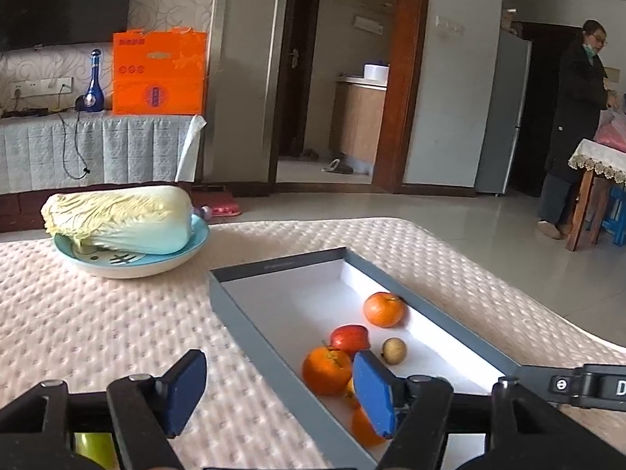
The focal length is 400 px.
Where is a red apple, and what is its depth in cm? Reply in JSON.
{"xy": [350, 338], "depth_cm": 33.2}
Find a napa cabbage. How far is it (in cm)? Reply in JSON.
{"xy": [121, 219], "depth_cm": 45.0}
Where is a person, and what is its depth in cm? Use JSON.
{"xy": [577, 122], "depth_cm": 202.5}
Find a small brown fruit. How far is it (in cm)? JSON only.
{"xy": [393, 349], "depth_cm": 34.0}
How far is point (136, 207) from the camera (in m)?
0.454
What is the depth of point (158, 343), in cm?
34.8
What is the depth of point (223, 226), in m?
0.619
